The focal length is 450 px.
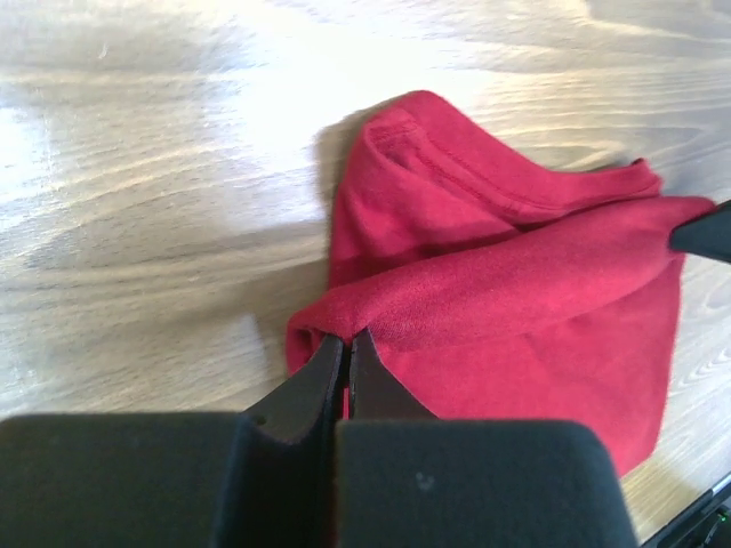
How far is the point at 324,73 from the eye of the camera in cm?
15.5

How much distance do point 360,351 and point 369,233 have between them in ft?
0.223

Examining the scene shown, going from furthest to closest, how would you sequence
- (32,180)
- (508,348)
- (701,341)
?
(701,341) → (508,348) → (32,180)

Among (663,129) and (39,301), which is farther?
(663,129)

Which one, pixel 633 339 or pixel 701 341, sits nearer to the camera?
pixel 633 339

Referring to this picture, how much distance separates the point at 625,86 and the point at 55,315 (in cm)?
27.8

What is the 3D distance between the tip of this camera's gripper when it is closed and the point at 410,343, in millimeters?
37

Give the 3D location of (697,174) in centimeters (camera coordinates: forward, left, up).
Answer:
(29.7, -22.1, 7.1)

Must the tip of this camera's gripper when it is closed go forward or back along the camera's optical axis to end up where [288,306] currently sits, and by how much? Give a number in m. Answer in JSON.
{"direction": "forward", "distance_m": 0.025}

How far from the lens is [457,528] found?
0.028 m

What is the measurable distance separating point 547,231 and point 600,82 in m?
0.084

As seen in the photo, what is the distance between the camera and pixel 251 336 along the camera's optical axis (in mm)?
170

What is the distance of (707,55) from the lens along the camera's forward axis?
0.264m

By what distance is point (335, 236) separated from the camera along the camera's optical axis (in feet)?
0.570

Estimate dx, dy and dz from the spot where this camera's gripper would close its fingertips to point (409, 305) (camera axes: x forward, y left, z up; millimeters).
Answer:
(19, -22, 9)

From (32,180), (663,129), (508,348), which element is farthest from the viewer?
(663,129)

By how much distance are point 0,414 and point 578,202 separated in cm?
25.6

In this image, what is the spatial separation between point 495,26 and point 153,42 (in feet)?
0.437

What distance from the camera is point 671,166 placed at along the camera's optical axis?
279 millimetres

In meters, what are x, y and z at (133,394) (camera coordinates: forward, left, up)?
(0.154, 0.082, -0.040)

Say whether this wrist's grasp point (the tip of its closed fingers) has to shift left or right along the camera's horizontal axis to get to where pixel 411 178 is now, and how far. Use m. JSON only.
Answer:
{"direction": "right", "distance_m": 0.023}

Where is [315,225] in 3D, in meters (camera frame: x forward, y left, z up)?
(0.170, 0.020, 0.020)

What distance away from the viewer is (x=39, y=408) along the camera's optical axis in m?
0.140

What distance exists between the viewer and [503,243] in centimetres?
20.1

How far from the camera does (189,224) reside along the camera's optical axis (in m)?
0.147

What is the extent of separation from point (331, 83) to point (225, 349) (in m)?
0.104
